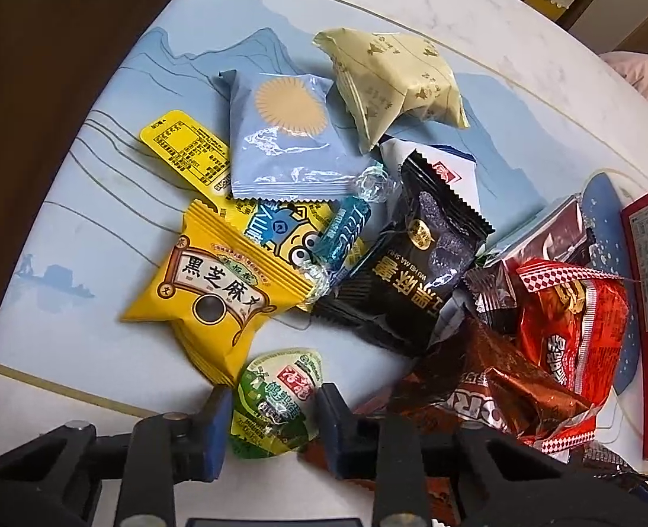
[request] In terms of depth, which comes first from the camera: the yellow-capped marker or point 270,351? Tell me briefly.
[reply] This image doesn't seem to have a yellow-capped marker in it.
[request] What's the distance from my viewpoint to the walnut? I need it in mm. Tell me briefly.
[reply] I can't spot any walnut.
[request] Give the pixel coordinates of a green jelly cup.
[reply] 276,408
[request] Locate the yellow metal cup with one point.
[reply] This image doesn't seem to have a yellow metal cup in it.
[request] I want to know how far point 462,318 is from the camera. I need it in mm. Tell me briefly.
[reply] Point 462,318 lies at roughly 191 millimetres from the camera.
